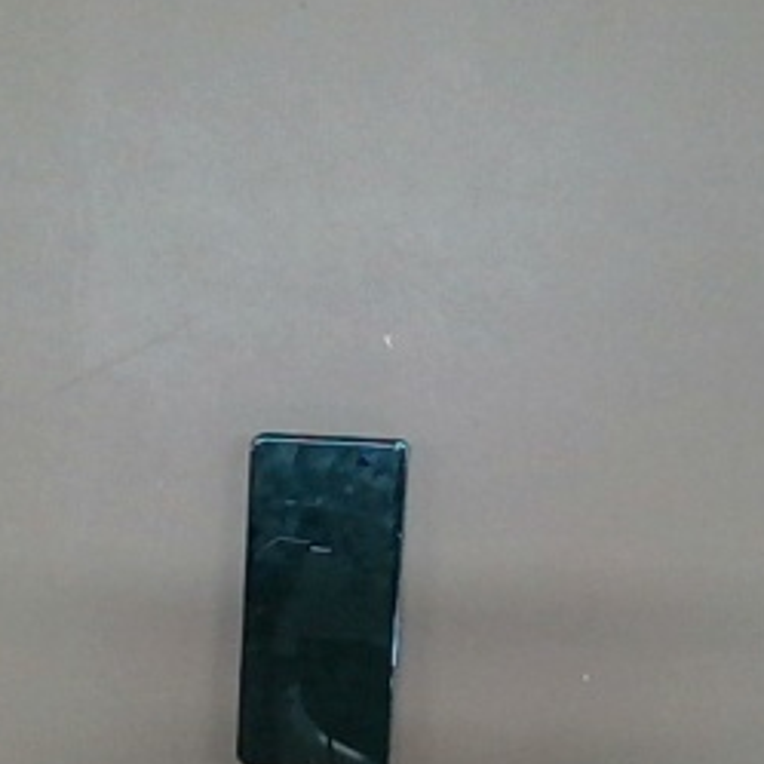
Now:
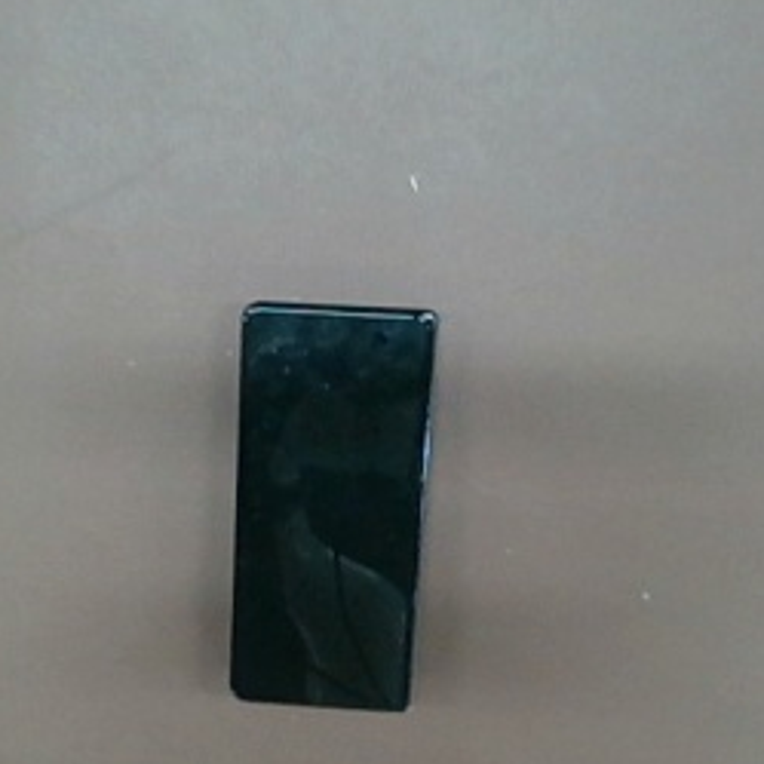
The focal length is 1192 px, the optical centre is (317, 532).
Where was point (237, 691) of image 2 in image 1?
[243, 759]
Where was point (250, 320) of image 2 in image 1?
[256, 448]
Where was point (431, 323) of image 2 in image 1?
[403, 450]
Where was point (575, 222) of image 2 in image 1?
[516, 371]
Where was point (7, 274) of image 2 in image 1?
[61, 412]
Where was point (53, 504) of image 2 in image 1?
[91, 600]
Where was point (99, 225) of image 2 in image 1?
[137, 373]
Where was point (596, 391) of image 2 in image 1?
[538, 506]
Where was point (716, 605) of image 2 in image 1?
[645, 685]
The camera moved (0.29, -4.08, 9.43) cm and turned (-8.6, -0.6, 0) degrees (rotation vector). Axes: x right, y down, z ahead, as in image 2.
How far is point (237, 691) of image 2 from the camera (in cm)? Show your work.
Match in image 1: (243, 759)
Lens distortion: small
Corrected for the turn = (243, 759) rotated by (8.6, 0.6, 0) degrees = (257, 577)
Shift in y = 577 − 691 = -114 px
Pixels from centre = 577 − 532 = 45 px
Depth = (focal length × move down − pixels from centre × move ahead) / shift = (1192 × (-4.08) − 45 × 9.43) / (-114) = (-4863.36 − 424.35) / (-114) = -5287.71 / (-114) = 46.4 cm
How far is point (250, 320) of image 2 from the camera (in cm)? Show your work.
Match in image 1: (256, 448)
Lens distortion: small
Corrected for the turn = (256, 448) rotated by (8.6, 0.6, 0) degrees = (267, 265)
Shift in y = 265 − 320 = -55 px
Pixels from centre = 265 − 532 = -267 px
Depth = (focal length × move down − pixels from centre × move ahead) / shift = (1192 × (-4.08) − (-267) × 9.43) / (-55) = (-4863.36 − (-2517.81)) / (-55) = -2345.55 / (-55) = 42.6 cm
